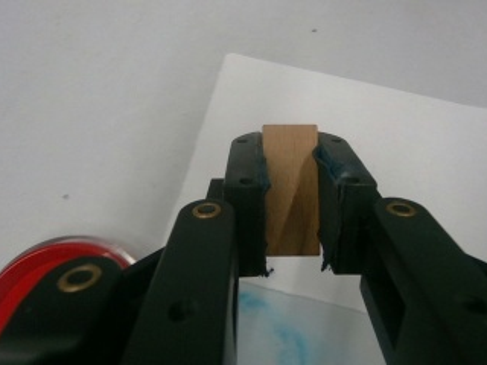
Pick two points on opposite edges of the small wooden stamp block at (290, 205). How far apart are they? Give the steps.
Real size ≈ 3.9 cm
Edge pixels: (290, 125), (290, 254)
Size in pixels = 254 − 125 = 129 px
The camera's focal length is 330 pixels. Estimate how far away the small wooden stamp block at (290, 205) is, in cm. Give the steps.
Depth = focal length × real size ÷ size in pixels = 330 × 3.9 ÷ 129 = 10.0 cm
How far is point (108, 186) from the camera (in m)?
0.157
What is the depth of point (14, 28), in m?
0.180
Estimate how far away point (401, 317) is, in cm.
6.9
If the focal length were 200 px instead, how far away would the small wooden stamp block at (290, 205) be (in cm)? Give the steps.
Depth = focal length × real size ÷ size in pixels = 200 × 3.9 ÷ 129 = 6.0 cm
